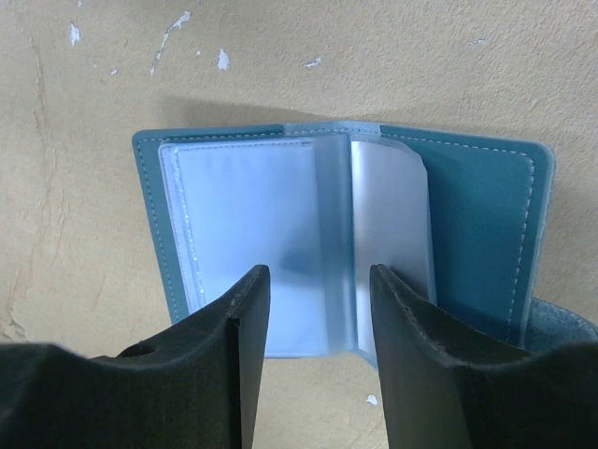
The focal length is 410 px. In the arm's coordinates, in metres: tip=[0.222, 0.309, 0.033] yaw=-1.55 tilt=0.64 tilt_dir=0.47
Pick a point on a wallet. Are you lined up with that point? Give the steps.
Wallet: at (317, 200)
Spot straight below the gripper: (326, 264)
Error right in the picture ~ -0.002 m
Error up in the picture ~ 0.025 m
Picture right, in the arm's axes = (cos(yaw), sin(yaw)) = (cos(-1.55), sin(-1.55)) = (0.021, -1.000)
Picture up, in the arm's axes = (-sin(yaw), cos(yaw)) = (1.000, 0.021)
Move = error right * picture right + error up * picture up = -0.002 * (0.021, -1.000) + 0.025 * (1.000, 0.021) = (0.025, 0.003) m
New position = tip + move = (0.222, 0.309) + (0.025, 0.003) = (0.247, 0.312) m
Length of the move = sqrt(0.025**2 + 0.003**2) = 0.025 m
Lined up (within 0.02 m)? 0.025 >= 0.02, so no
